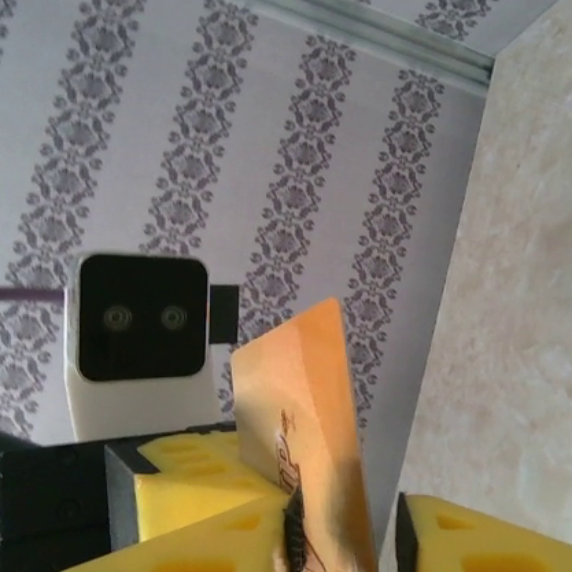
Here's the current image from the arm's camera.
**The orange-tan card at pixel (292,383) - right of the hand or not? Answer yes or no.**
No

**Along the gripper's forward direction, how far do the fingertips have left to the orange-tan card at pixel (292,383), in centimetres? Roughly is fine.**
Approximately 2 centimetres

